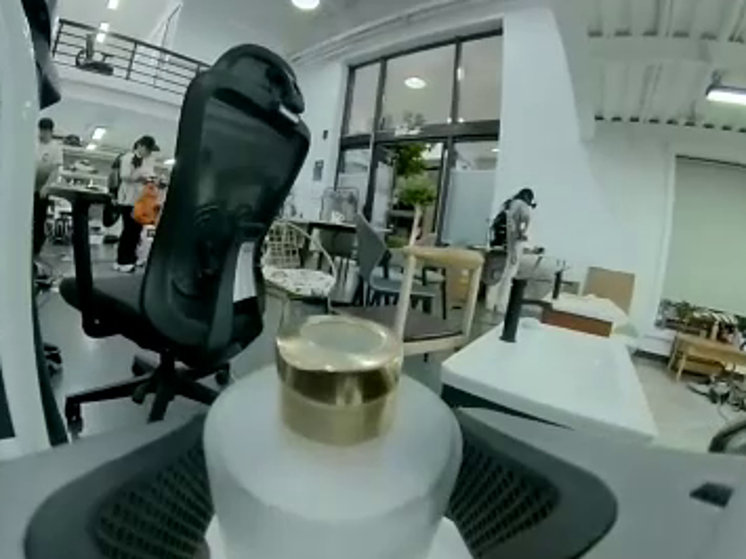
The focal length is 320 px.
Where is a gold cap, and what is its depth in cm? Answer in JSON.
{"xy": [339, 368], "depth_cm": 5.9}
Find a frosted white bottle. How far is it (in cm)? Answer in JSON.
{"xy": [333, 457], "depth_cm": 6.3}
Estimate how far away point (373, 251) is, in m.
1.78
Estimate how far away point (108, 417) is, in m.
0.89
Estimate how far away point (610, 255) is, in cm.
331.1
